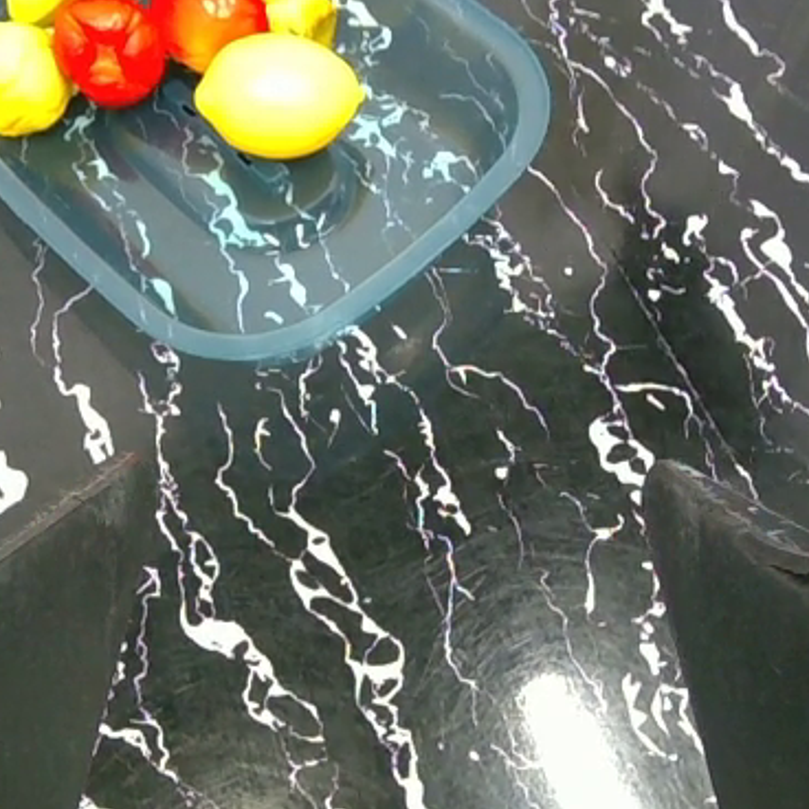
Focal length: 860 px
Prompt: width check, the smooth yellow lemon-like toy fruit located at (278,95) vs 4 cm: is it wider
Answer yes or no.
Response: Yes.

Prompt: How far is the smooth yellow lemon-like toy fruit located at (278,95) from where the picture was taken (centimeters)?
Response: 45.5

